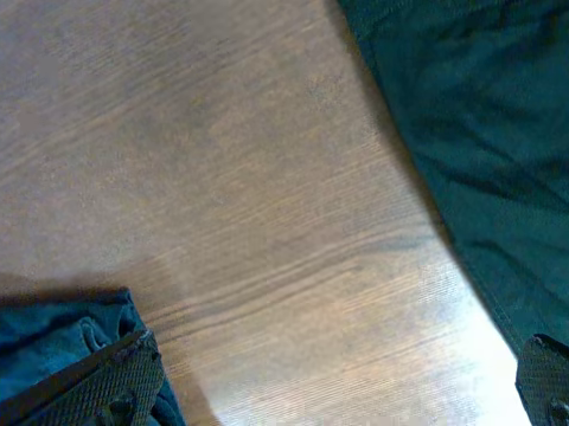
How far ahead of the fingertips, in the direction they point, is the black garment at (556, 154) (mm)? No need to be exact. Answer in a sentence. Moving straight along its axis, the tool tip reaches the level of the black garment at (556, 154) after 172 mm.
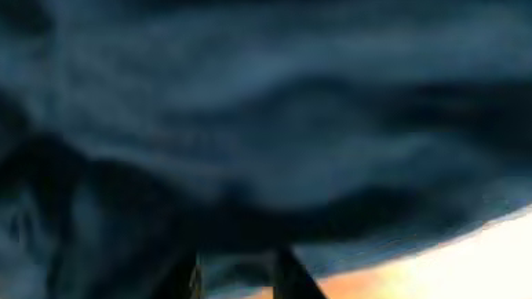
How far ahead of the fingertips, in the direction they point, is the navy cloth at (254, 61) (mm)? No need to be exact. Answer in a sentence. Moving straight along its axis, the tool tip reaches the level of the navy cloth at (254, 61) after 45 mm.
